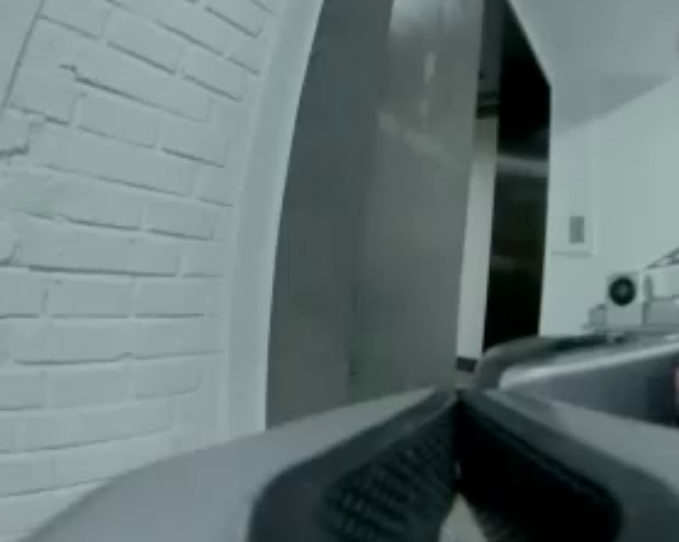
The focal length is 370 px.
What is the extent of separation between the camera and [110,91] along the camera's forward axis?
526mm

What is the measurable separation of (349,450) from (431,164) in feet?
2.016

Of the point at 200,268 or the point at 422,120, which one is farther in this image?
the point at 200,268

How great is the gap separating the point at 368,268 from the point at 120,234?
402mm

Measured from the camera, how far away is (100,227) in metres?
0.554

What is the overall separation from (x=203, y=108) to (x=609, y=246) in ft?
7.666

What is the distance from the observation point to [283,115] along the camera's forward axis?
66.3cm

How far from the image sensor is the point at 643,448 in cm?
5.8

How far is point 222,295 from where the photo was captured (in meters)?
0.723

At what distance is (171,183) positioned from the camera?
629 mm

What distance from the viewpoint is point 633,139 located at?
5.790ft

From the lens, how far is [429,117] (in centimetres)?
59.9

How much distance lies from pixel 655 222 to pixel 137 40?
2.577 metres

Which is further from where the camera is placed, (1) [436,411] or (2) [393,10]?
(2) [393,10]

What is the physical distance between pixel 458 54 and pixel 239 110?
45.2cm

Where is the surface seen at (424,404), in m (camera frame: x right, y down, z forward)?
(0.022, 0.038, 0.100)

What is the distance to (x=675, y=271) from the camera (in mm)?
136

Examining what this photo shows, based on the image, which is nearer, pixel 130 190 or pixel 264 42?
pixel 130 190

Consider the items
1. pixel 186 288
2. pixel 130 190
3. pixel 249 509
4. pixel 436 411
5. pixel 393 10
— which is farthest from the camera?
pixel 186 288

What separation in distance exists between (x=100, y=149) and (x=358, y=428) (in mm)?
627

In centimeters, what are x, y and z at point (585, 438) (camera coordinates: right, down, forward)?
(5.3, 4.1, 6.9)

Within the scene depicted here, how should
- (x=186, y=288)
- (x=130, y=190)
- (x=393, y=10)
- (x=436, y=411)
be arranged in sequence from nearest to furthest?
(x=436, y=411) → (x=393, y=10) → (x=130, y=190) → (x=186, y=288)

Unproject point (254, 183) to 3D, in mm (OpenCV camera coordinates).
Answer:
(-167, -164, 705)
